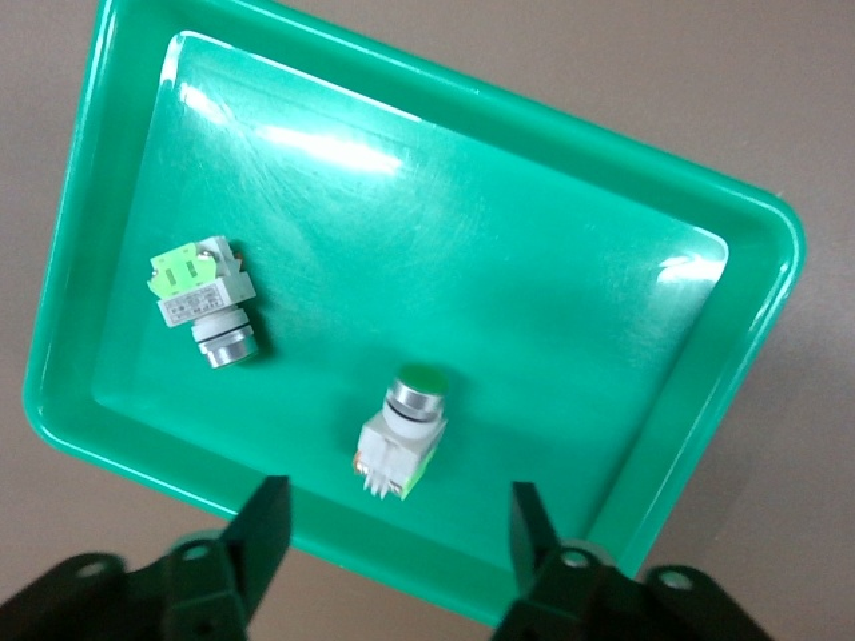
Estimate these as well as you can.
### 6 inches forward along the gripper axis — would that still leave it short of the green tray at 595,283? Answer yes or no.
no

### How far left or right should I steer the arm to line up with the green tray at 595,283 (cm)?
Around 9.2 centimetres to the right.

